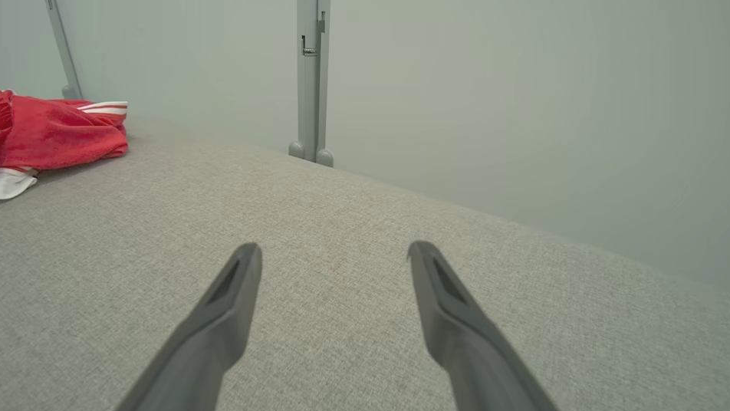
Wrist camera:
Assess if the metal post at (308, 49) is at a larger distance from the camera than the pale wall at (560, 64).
yes
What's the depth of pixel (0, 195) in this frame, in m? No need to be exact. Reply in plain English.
Roughly 0.27 m from the viewpoint.
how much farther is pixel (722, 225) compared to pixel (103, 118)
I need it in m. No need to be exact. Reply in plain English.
Looks like 0.11 m.
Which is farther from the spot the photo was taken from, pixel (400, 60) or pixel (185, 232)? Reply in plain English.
Pixel (400, 60) sits farther back.
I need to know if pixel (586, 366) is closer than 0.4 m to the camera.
yes
